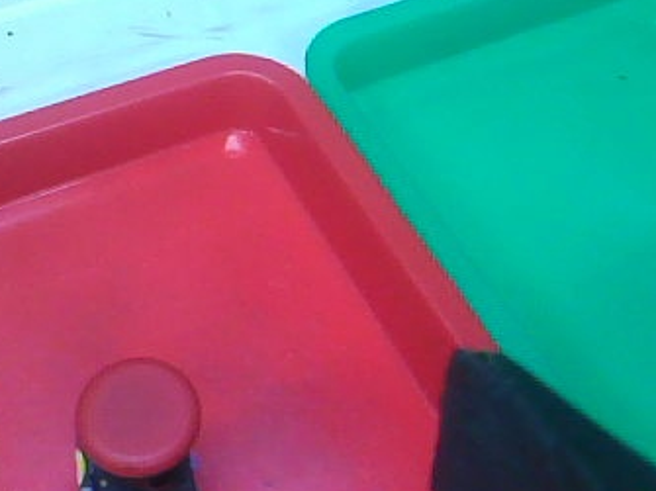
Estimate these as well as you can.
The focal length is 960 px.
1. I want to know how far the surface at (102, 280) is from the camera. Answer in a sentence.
From the lens, the surface at (102, 280) is about 0.398 m away.
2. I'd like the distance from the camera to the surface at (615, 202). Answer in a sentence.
The surface at (615, 202) sits 0.464 m from the camera.
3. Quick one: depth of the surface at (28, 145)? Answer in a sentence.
Relative to the camera, the surface at (28, 145) sits at a depth of 0.401 m.
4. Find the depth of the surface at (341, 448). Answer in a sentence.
The camera is separated from the surface at (341, 448) by 0.373 m.
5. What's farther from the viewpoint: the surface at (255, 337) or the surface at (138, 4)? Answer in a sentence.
For the surface at (255, 337) versus the surface at (138, 4), the deeper object is the surface at (138, 4).
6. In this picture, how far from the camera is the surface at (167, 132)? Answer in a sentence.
The estimated depth of the surface at (167, 132) from the camera is 0.437 m.
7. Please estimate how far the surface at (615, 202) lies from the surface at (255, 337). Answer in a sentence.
Measured in 3D, the distance from the surface at (615, 202) to the surface at (255, 337) is 0.186 m.
